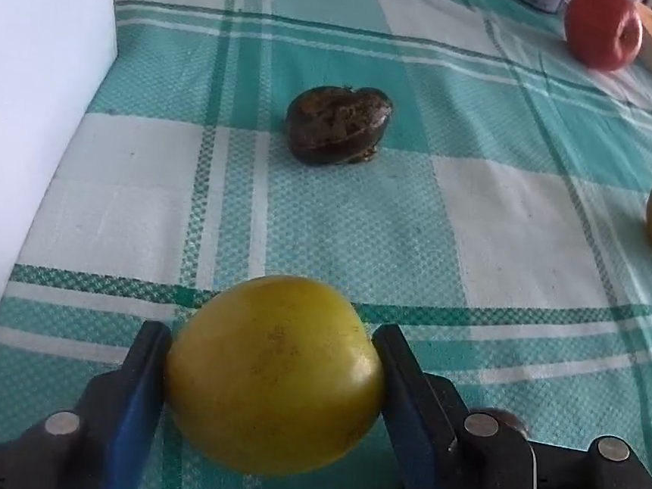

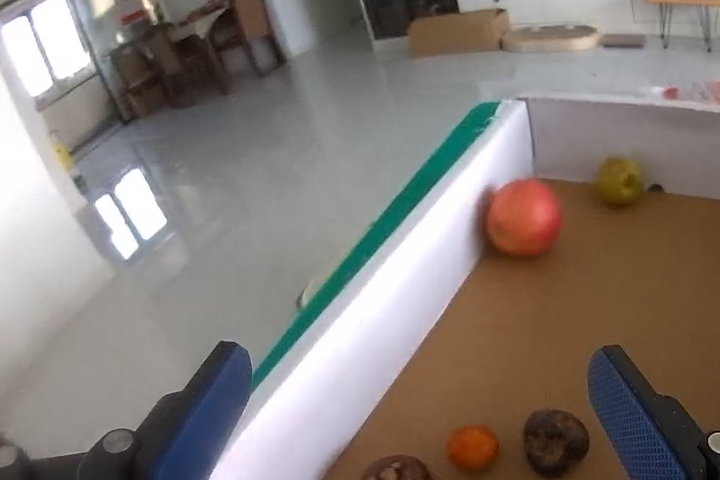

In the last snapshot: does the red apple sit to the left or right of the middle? Right.
